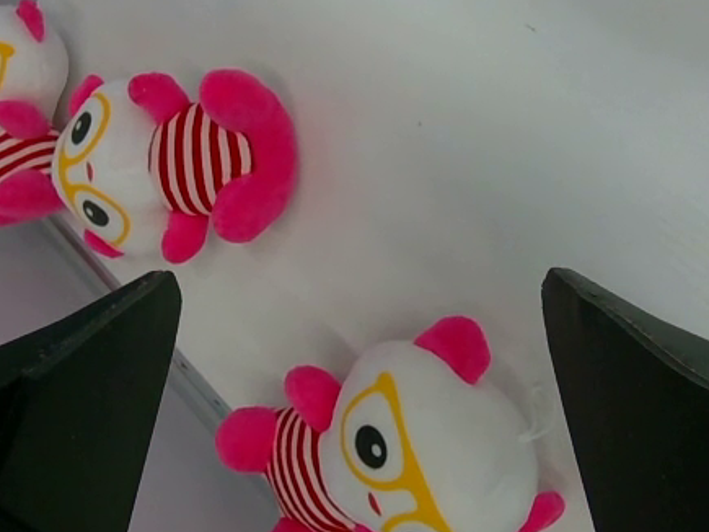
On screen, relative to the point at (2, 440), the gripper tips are higher.
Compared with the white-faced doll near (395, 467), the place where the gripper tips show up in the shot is higher.
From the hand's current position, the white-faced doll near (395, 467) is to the right.
